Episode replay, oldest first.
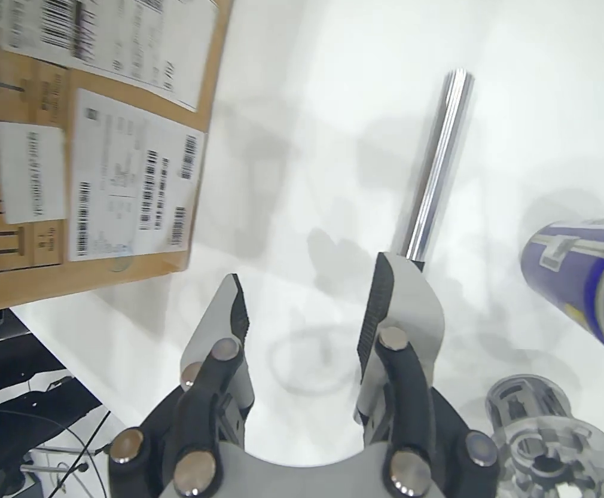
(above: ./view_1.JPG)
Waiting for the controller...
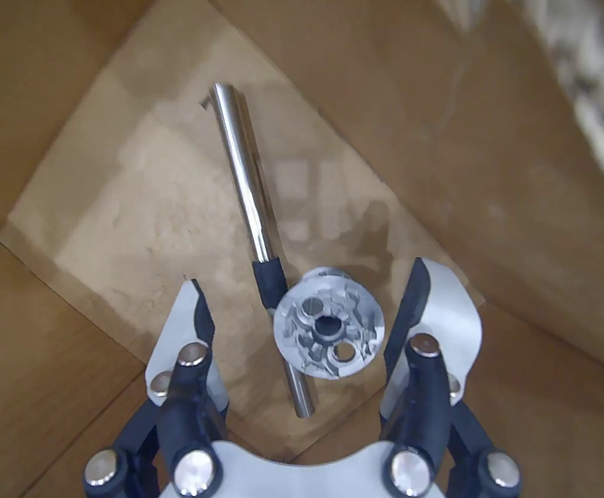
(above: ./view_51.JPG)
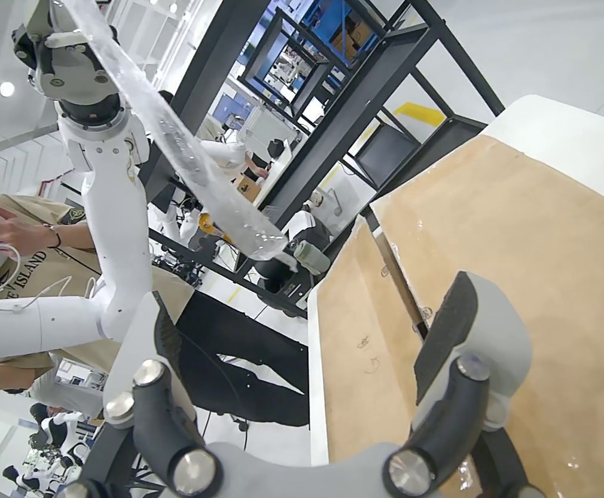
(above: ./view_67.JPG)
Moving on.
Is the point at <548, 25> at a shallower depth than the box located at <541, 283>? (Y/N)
N
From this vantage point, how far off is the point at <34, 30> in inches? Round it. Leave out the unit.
9
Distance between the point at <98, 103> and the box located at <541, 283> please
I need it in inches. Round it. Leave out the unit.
16
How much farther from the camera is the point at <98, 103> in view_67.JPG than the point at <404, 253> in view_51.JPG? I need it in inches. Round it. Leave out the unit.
5
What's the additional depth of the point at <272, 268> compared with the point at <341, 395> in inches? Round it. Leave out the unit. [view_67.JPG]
53
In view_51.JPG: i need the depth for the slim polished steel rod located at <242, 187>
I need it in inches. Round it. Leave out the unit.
7
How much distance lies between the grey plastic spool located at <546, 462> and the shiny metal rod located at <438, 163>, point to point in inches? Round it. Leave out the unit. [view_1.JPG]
6
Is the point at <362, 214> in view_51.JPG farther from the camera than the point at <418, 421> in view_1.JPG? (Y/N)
Y
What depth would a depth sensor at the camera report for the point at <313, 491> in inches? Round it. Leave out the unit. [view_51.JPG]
2
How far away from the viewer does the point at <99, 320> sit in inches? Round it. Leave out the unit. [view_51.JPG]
8
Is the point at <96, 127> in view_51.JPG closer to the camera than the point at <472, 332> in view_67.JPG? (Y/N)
N
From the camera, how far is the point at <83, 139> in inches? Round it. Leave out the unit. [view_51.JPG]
8
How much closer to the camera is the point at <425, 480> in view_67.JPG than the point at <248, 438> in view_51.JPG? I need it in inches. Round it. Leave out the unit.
7
